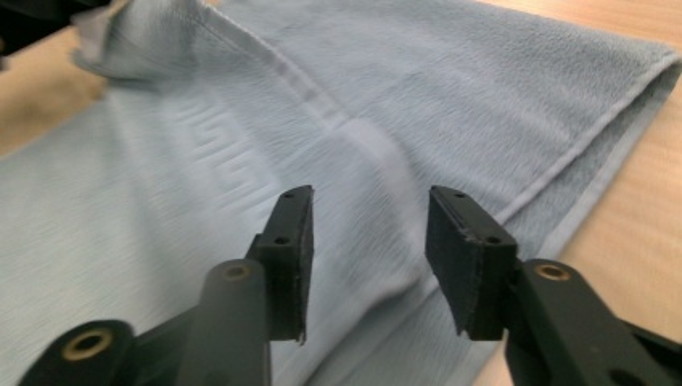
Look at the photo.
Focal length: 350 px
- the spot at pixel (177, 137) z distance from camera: 0.26 m.
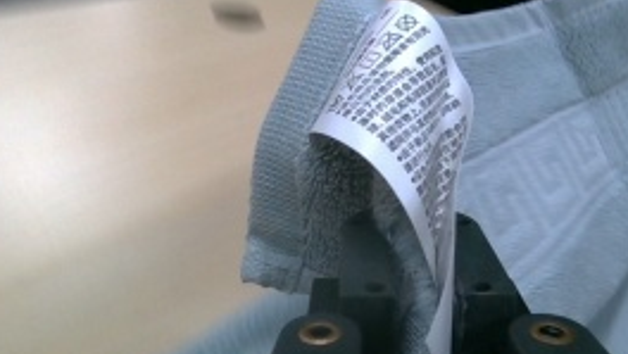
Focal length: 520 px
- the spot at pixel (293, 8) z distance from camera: 0.54 m.
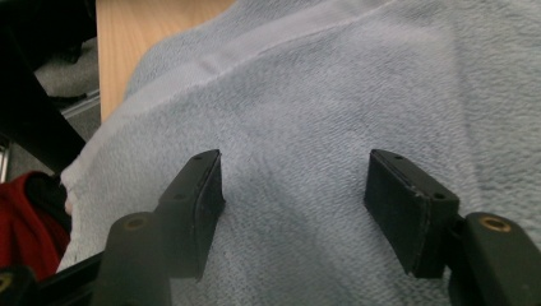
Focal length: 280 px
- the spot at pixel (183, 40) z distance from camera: 0.20 m.
